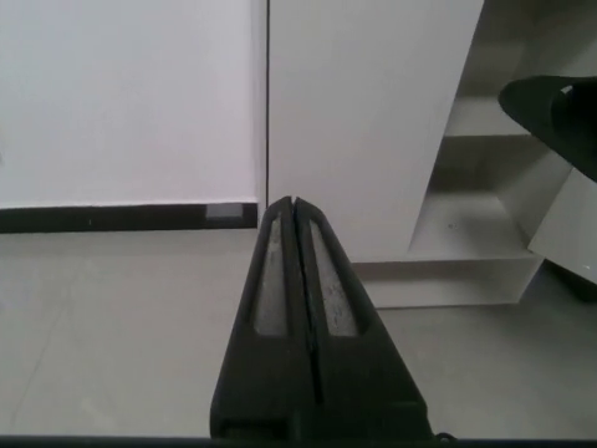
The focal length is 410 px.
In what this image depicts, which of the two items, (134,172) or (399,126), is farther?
(134,172)

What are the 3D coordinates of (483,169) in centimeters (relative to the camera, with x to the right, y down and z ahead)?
(37.3, -11.0, 85.5)

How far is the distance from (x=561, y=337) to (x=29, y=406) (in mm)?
914

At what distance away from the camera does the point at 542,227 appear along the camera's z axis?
2.244 feet

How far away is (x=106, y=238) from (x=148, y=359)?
0.312 m

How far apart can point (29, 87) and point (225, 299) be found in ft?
1.689

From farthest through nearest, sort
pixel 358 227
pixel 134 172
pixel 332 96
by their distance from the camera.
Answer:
1. pixel 134 172
2. pixel 358 227
3. pixel 332 96

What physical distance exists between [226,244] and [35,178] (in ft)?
1.344

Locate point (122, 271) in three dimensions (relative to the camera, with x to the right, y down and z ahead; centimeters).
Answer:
(-35.2, 9.5, 77.2)

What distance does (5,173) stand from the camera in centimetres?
74.4

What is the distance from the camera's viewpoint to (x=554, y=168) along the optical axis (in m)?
0.657

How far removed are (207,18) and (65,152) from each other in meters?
0.373

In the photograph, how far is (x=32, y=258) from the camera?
0.774 metres

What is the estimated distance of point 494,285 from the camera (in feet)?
2.684

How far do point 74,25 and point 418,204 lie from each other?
0.614 metres

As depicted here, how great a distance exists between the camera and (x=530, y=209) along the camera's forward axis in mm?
721

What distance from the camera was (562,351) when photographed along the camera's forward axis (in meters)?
0.746

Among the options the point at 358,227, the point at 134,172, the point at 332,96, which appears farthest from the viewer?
the point at 134,172

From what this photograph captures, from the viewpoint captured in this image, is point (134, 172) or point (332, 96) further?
point (134, 172)

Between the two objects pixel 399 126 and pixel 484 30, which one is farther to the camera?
pixel 484 30

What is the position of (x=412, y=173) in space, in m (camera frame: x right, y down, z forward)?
(0.155, -0.070, 0.573)

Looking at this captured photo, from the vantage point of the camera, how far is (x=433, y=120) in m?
0.525

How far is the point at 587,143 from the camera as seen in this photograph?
357 millimetres
